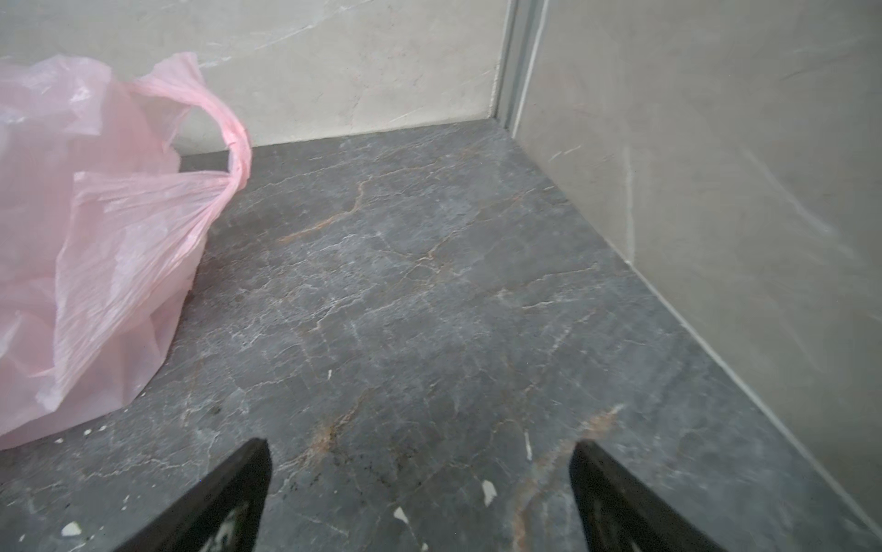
In the approach direction, what's the distance between the fingertips and the plastic bag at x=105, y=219, in inches? Leave out the unit.
Answer: 3.1
What planar nudge makes the fingers point straight at the plastic bag, in inches?
Answer: 5.7 to the left; 1.8 up
